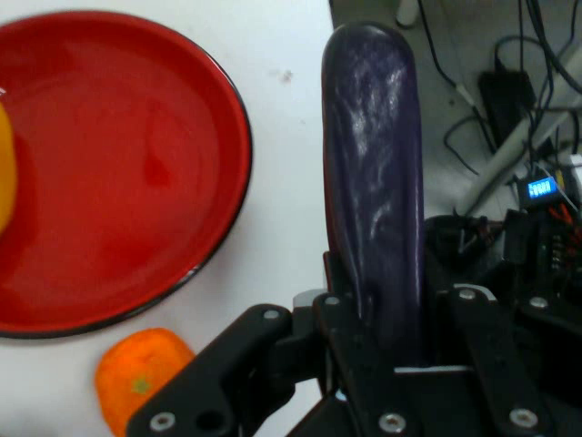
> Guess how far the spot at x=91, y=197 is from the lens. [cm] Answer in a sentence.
From the lens, the spot at x=91, y=197 is about 38.0 cm away.
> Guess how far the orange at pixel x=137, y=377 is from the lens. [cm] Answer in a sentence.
From the lens, the orange at pixel x=137, y=377 is about 29.0 cm away.
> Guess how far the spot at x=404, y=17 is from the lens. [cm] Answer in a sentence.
From the lens, the spot at x=404, y=17 is about 121.0 cm away.
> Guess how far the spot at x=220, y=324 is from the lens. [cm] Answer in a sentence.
From the lens, the spot at x=220, y=324 is about 35.5 cm away.
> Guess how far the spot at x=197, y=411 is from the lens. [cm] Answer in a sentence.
From the lens, the spot at x=197, y=411 is about 10.9 cm away.
